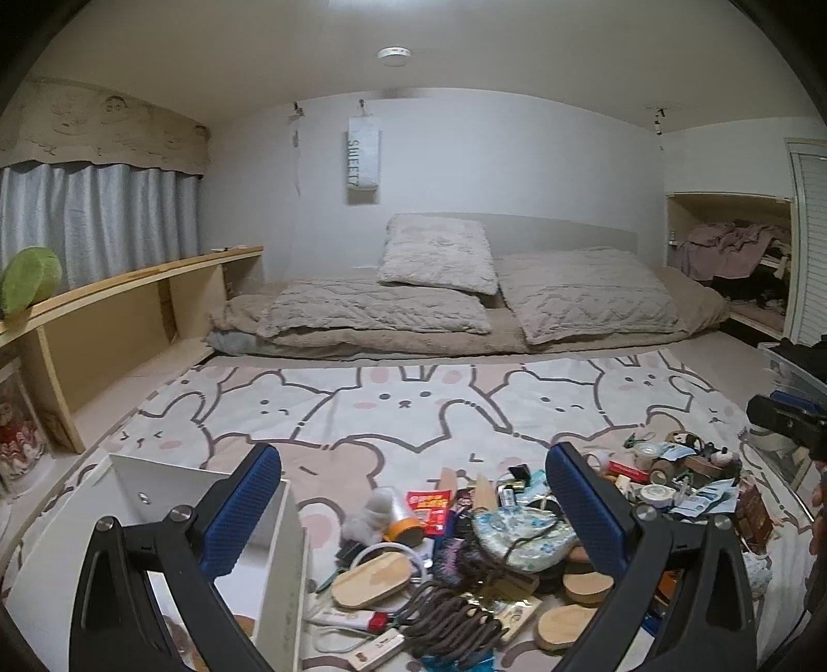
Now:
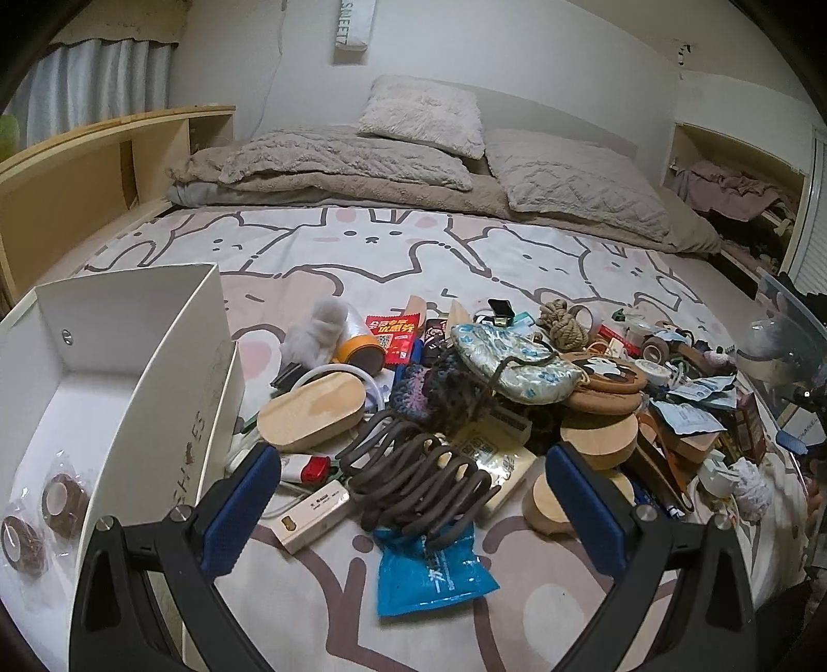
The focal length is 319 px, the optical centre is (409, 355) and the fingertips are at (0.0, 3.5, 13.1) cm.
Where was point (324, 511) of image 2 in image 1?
[386, 648]
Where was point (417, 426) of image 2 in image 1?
[452, 591]
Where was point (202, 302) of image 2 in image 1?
[285, 516]
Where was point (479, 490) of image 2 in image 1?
[496, 630]
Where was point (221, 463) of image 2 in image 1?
[305, 618]
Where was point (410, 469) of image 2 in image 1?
[447, 620]
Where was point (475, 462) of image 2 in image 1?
[492, 613]
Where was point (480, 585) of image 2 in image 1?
out of view
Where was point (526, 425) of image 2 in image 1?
[534, 579]
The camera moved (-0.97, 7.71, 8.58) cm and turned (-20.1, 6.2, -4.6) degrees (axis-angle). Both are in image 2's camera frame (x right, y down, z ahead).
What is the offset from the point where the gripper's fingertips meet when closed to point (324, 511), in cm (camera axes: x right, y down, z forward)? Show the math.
Same point in image 1: (386, 648)
Lens distortion: too large to triangulate
Depth ≈ 17.3 cm
Right of the camera ≈ -5.2 cm
Down from the camera ≈ 9.5 cm
From the fingertips = (right, down, depth) − fingertips = (-5.2, 9.5, 17.3) − (0.0, 3.5, 13.1) = (-5.2, 6.0, 4.2) cm
Between the fingers? no
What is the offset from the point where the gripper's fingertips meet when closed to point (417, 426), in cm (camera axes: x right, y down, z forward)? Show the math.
Same point in image 1: (452, 591)
Lens distortion: too large to triangulate
Depth ≈ 20.7 cm
Right of the camera = (x − centre x) × depth ÷ focal length = (417 − 409) × 20.7 ÷ 319 = 0.5 cm
Down from the camera = (y − centre y) × depth ÷ focal length = (426 − 355) × 20.7 ÷ 319 = 4.6 cm
From the fingertips = (right, down, depth) − fingertips = (0.5, 4.6, 20.7) − (0.0, 3.5, 13.1) = (0.5, 1.1, 7.6) cm
Between the fingers? no
